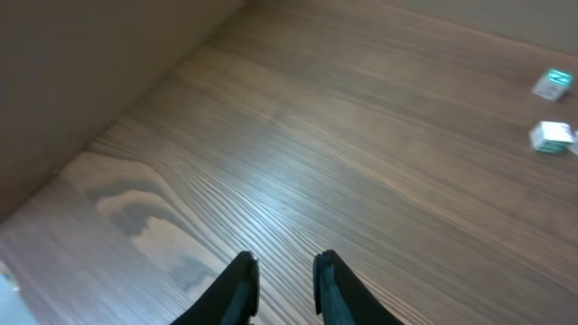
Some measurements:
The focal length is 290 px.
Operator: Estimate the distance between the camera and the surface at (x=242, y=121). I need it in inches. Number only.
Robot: 19.9
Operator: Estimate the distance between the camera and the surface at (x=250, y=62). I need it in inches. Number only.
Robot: 22.7
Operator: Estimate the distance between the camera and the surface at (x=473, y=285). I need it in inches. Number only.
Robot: 13.3
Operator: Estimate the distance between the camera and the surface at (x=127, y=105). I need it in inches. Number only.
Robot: 22.1
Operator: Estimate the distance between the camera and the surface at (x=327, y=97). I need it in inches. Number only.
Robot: 20.0
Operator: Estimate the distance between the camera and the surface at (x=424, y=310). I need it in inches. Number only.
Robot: 13.1
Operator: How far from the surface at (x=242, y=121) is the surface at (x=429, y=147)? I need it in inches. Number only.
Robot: 11.9
